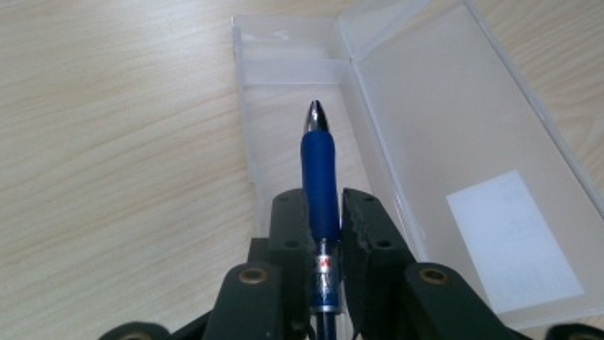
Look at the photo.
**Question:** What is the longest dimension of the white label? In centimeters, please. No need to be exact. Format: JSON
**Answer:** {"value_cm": 5}

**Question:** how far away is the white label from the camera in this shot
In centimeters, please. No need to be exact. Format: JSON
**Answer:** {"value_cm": 14}

